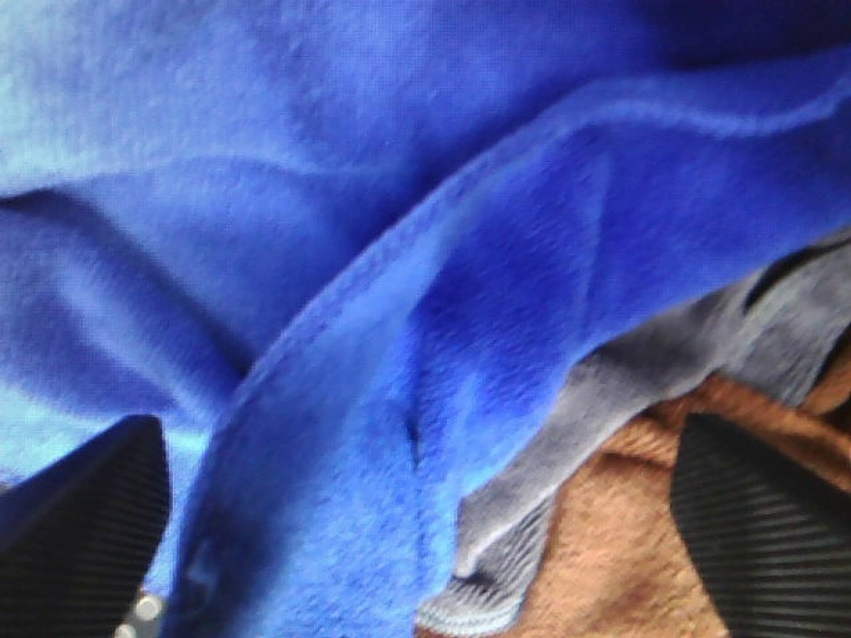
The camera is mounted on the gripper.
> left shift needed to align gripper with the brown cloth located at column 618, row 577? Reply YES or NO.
NO
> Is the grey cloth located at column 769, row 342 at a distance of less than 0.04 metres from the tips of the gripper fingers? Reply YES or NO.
NO
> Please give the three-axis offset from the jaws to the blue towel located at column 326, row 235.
It's 0.018 metres left, 0.038 metres up and 0.018 metres forward.
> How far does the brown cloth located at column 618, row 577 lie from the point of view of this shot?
It's roughly 0.144 metres from the lens.
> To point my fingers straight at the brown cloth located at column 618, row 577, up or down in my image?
Down, in the camera frame.
